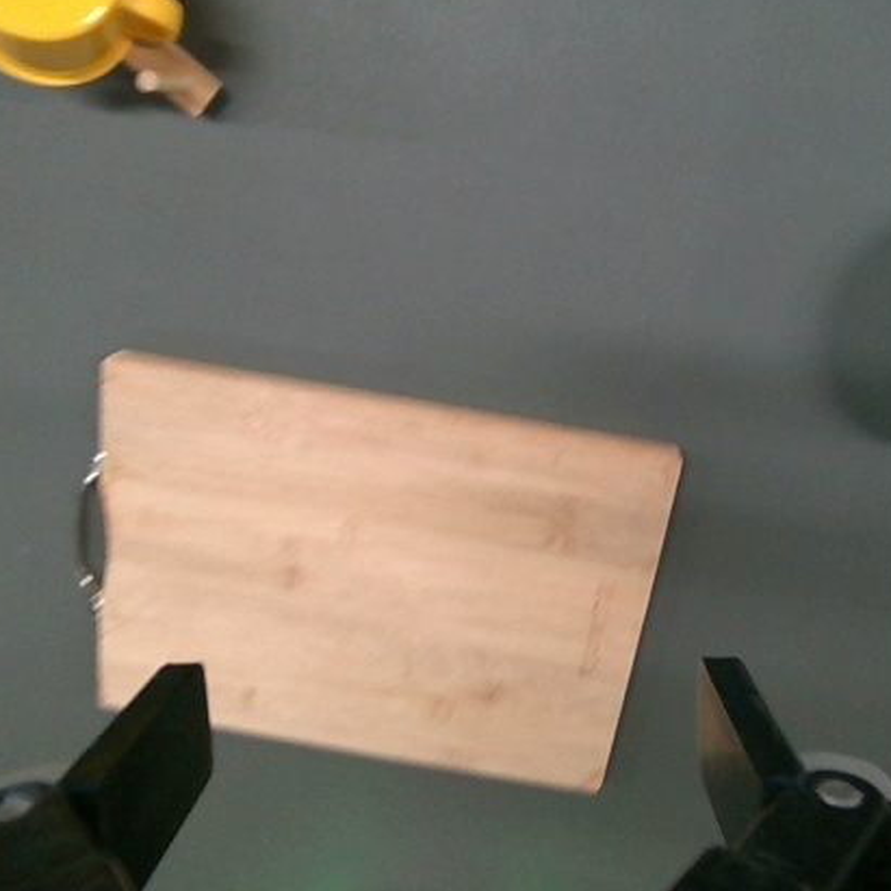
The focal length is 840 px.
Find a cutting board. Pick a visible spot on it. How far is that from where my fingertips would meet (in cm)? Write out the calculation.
Where the fingertips would meet: at (456, 714), depth ≈ 16.4 cm
Cutting board: at (408, 582), depth ≈ 50.0 cm
Forward = object depth - fingertip depth = 50.0 - 16.4 = 33.6 cm
Right of the fingertips ≈ -5.0 cm
Down from the fingertips ≈ 4.8 cm
Straight-line distance = √(forward² + right² + down²) = √(33.6² + (-5.0)² + 4.8²) = 34.3 cm
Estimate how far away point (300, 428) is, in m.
0.475
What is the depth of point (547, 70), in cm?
42.4
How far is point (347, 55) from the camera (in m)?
0.426
